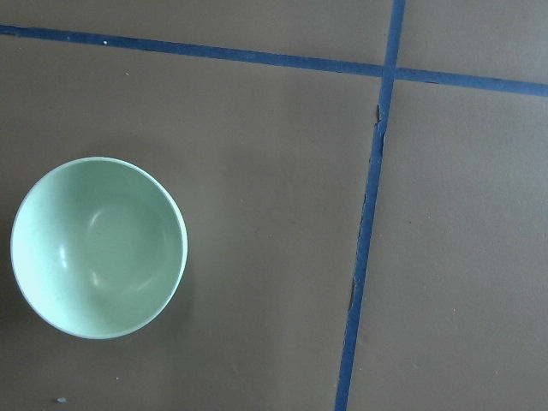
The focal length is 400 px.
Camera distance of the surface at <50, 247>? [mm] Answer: 322 millimetres
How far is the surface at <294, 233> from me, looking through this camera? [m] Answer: 0.339 metres
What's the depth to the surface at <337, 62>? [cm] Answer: 33.7 centimetres
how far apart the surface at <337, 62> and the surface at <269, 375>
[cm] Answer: 27.4 centimetres
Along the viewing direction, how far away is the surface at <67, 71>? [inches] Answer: 13.9 inches
